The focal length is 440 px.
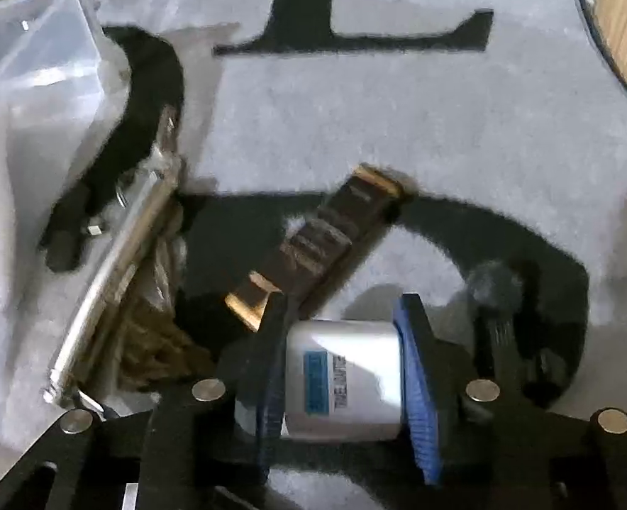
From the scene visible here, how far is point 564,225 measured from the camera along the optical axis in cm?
15.5

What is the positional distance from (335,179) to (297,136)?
3.3 centimetres

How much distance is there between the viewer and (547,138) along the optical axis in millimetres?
178

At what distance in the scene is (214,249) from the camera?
0.17 metres

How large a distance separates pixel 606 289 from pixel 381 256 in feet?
0.29

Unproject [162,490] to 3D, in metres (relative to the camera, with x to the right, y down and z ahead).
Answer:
(-0.023, 0.037, 0.058)

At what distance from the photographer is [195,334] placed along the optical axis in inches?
6.01

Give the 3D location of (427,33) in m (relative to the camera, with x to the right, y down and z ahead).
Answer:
(0.067, -0.130, 0.230)

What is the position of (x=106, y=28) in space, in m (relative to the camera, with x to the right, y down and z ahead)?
(-0.161, -0.165, 0.272)

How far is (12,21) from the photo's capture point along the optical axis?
7.48 inches

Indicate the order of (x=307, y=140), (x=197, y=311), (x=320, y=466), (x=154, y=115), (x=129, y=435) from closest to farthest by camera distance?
(x=129, y=435) < (x=320, y=466) < (x=197, y=311) < (x=307, y=140) < (x=154, y=115)

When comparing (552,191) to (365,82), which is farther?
(365,82)

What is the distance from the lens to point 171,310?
6.21 inches

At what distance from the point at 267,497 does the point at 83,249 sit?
0.422 ft

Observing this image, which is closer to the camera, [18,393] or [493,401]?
[493,401]

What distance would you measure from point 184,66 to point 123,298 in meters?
0.15

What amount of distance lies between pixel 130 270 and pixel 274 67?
13.7 cm

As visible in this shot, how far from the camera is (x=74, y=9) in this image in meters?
0.18

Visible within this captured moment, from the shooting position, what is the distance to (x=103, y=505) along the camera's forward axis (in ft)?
0.20

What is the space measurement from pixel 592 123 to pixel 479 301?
11.9 cm

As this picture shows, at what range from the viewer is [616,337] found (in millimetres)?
128

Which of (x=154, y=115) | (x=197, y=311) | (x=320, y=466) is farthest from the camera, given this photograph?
(x=154, y=115)

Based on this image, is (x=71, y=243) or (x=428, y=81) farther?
(x=428, y=81)
